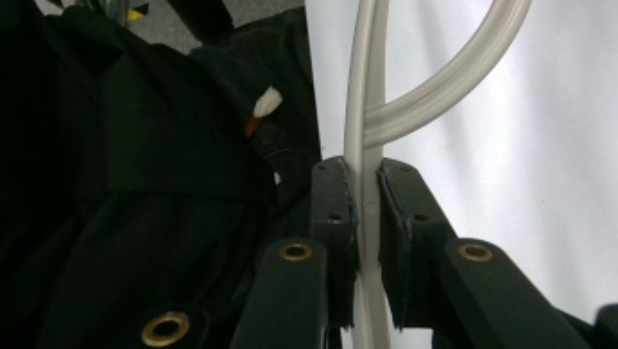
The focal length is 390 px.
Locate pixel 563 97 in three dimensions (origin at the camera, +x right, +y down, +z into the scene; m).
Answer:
(0.129, -0.039, 0.190)

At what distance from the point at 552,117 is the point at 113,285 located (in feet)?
0.95

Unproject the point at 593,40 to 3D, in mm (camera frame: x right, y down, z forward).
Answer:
(147, -69, 190)

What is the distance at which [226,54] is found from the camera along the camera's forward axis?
461 mm

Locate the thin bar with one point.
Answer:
(364, 247)

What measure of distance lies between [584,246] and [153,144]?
0.922 ft

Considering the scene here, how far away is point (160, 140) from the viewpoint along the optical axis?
0.30 metres

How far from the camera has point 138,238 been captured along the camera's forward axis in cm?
28.2

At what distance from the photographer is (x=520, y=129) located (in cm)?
19.4

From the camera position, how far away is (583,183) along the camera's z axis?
17.9 centimetres

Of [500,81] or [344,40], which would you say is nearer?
[500,81]

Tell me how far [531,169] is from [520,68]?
0.182ft

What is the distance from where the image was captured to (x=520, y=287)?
5.9 cm

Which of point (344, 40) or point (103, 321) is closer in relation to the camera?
point (344, 40)

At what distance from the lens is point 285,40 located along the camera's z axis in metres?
0.47

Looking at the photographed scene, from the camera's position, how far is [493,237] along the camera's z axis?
0.19 meters

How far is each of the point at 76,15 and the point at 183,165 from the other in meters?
0.18

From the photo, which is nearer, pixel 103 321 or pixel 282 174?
pixel 103 321
